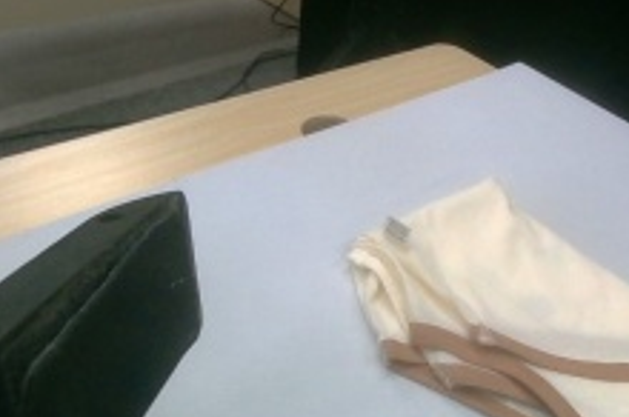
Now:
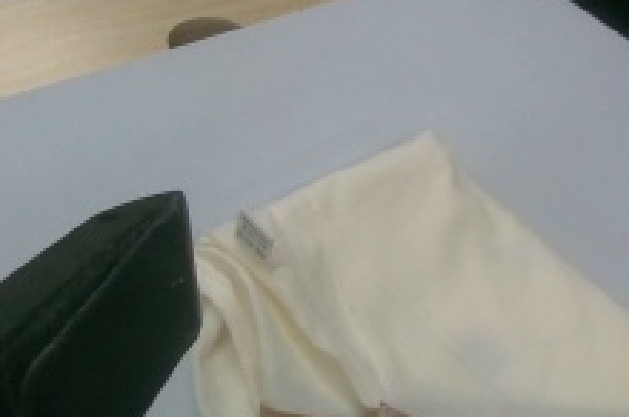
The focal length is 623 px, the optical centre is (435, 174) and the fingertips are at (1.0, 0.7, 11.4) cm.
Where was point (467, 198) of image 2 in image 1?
[518, 218]
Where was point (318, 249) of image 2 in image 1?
[429, 244]
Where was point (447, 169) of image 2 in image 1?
[504, 200]
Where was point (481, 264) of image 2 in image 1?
[531, 256]
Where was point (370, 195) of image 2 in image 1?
[457, 214]
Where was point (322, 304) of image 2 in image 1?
[436, 274]
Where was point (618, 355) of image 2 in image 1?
[626, 309]
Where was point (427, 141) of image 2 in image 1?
[489, 183]
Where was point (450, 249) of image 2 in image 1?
[510, 247]
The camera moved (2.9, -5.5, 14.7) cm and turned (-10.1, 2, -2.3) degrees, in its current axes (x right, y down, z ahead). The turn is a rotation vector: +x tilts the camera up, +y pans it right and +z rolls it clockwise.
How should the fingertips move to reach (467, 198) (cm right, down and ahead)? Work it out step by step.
Same point in image 1: (518, 218)
Lens distortion: small
With the camera's turn undone = (518, 218) rotated by (10.1, -2, 2.3) degrees = (496, 111)
Parallax in y = 111 - 198 = -87 px
Pixels from centre = 111 - 174 = -63 px
Depth = (focal length · move down - pixels from centre · move ahead) / parallax = (623 · (-5.5) - (-63) · 14.7) / (-87) = (-3426.5 - (-926.1)) / (-87) = -2500.4 / (-87) = 28.7 cm
Right of the camera = (x - centre x) · depth / focal length = (467 - 435) · 28.7 / 623 = 1.5 cm
Down from the camera = (y - centre y) · depth / focal length = (198 - 174) · 28.7 / 623 = 1.1 cm
Offset = (right, down, depth) - fingertips = (1.5, 1.1, 28.7) - (1.0, 0.7, 11.4) = (0.5, 0.4, 17.3) cm
If I closed now, would that point be between the fingertips? no
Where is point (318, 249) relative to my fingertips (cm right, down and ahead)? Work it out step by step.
Same point in image 1: (429, 244)
Lens distortion: small
With the camera's turn undone = (429, 244) rotated by (10.1, -2, 2.3) degrees = (407, 133)
Parallax in y = 133 - 249 = -116 px
Pixels from centre = 133 - 174 = -41 px
Depth = (focal length · move down - pixels from centre · move ahead) / parallax = (623 · (-5.5) - (-41) · 14.7) / (-116) = (-3426.5 - (-602.7)) / (-116) = -2823.8 / (-116) = 24.3 cm
Right of the camera = (x - centre x) · depth / focal length = (318 - 435) · 24.3 / 623 = -4.6 cm
Down from the camera = (y - centre y) · depth / focal length = (249 - 174) · 24.3 / 623 = 2.9 cm
Offset = (right, down, depth) - fingertips = (-4.6, 2.9, 24.3) - (1.0, 0.7, 11.4) = (-5.6, 2.2, 12.9) cm
If I closed now, would that point be between the fingertips? no
